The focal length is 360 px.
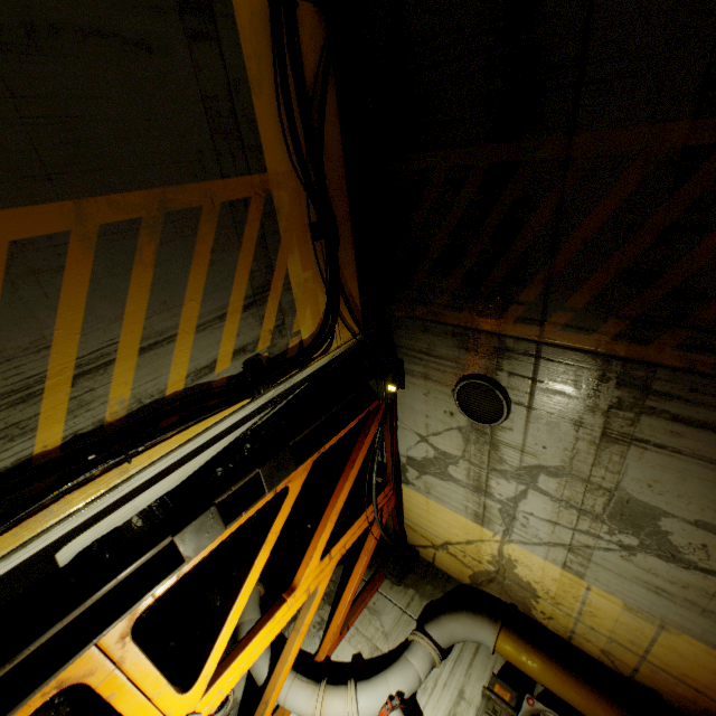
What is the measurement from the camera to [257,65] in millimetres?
3055

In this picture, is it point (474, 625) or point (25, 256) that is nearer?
point (25, 256)

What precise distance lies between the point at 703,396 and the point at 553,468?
1.95 meters

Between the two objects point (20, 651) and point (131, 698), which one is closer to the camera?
point (20, 651)

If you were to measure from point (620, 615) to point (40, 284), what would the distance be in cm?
791

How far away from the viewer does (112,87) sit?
7.73ft

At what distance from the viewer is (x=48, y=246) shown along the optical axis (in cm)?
230

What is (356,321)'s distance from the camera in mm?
4789

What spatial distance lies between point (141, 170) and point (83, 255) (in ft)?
2.43

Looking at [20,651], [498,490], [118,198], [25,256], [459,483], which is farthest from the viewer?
[459,483]

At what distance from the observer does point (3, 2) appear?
75.9 inches

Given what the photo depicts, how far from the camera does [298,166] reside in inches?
142

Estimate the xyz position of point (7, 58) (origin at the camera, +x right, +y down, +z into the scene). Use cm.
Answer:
(-194, -166, 198)

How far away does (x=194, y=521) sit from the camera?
3611 mm

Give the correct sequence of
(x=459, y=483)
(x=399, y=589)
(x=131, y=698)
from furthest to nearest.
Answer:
(x=399, y=589) > (x=459, y=483) > (x=131, y=698)

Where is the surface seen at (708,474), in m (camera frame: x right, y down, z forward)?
(3.66, 1.22, 3.74)

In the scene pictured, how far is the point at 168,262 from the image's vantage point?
113 inches

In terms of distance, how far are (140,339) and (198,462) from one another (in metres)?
2.69

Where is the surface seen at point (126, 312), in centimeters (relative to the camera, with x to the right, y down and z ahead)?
(-176, -35, 273)

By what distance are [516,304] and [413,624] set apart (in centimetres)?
658

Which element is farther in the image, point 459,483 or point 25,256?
point 459,483

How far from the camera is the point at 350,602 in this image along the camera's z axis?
6883 mm

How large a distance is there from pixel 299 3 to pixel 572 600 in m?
8.53
